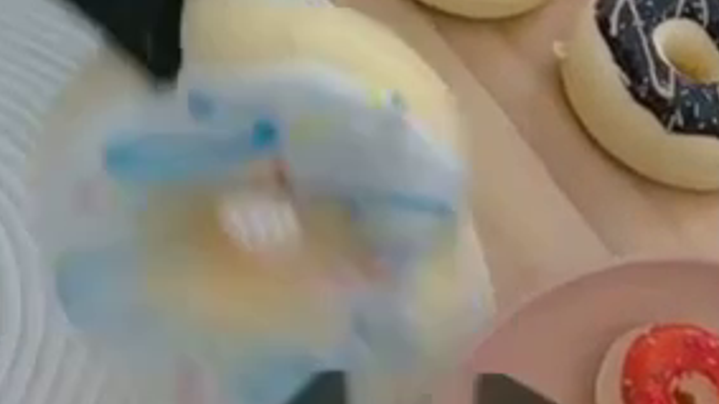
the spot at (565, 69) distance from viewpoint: 29.0 cm
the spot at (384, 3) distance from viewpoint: 30.0 cm
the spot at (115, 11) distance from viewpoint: 12.7 cm
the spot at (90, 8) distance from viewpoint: 13.0 cm
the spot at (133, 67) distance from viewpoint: 13.1 cm
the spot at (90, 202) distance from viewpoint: 13.8 cm
